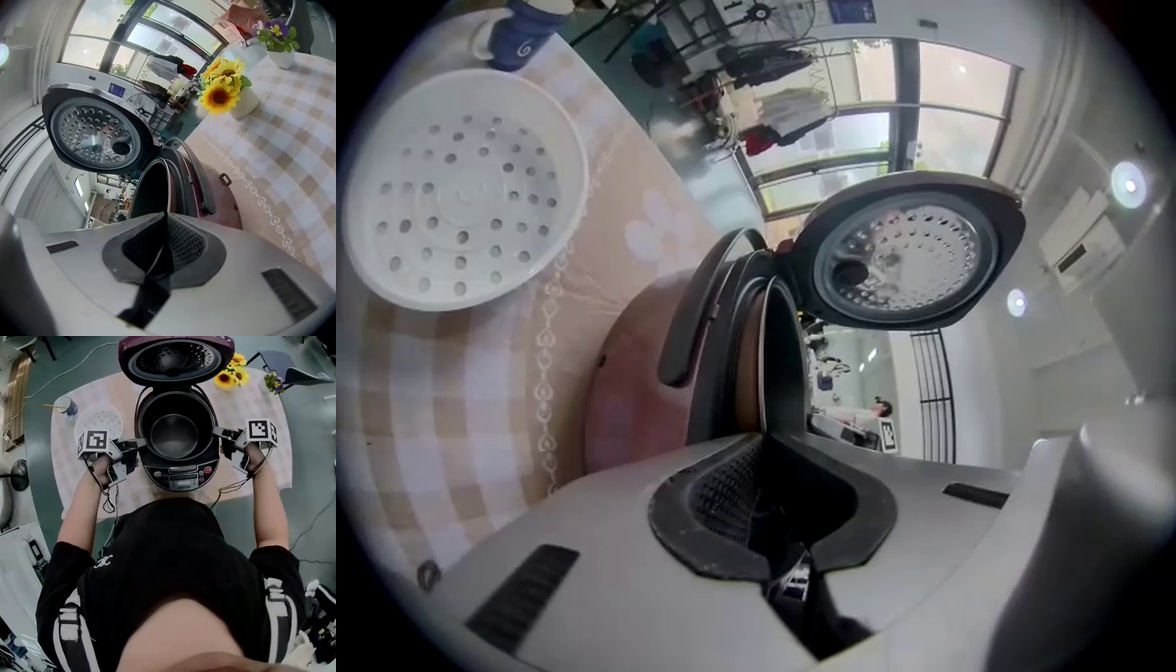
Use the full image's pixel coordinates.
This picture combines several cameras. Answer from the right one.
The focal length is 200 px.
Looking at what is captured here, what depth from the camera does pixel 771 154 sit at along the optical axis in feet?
7.63

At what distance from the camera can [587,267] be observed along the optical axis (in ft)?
0.57

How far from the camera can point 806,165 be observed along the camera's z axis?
2442 millimetres

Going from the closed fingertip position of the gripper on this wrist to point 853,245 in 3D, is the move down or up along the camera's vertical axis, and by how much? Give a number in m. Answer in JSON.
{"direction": "up", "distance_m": 0.150}

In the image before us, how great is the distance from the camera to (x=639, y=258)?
24.4cm

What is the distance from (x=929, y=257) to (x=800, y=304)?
0.17 meters

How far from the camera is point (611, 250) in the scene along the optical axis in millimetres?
202

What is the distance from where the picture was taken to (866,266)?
0.22 metres

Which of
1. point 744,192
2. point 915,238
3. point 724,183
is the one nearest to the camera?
point 915,238

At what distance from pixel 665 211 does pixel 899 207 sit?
0.34 meters

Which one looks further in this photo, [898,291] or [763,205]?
[763,205]

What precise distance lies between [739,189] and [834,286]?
3078mm

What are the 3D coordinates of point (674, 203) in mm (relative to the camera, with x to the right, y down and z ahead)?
(-159, -234, 304)

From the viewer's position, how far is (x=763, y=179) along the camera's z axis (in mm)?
2727

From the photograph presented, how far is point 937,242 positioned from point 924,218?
0.135 feet

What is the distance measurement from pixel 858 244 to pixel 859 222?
0.101 ft

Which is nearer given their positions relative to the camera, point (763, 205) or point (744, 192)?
point (744, 192)

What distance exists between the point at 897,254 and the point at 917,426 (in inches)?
184.66

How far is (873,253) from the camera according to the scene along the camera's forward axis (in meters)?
0.20

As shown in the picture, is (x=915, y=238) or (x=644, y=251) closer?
(x=915, y=238)

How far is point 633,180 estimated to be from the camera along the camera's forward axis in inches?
8.69

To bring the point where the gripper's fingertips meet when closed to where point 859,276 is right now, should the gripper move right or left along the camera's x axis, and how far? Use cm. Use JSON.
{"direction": "right", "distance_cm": 11.6}

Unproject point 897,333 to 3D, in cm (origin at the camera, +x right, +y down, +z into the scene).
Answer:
(297.2, 0.1, 392.9)

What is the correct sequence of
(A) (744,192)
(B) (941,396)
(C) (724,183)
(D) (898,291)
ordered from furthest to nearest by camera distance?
(B) (941,396) → (A) (744,192) → (C) (724,183) → (D) (898,291)

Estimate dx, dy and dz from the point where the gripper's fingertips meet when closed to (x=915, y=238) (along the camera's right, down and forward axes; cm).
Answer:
(15.4, -15.4, 6.0)

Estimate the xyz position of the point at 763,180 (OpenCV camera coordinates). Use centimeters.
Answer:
(0.9, -248.5, 275.5)

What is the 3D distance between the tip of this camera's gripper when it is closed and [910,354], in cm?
481.7
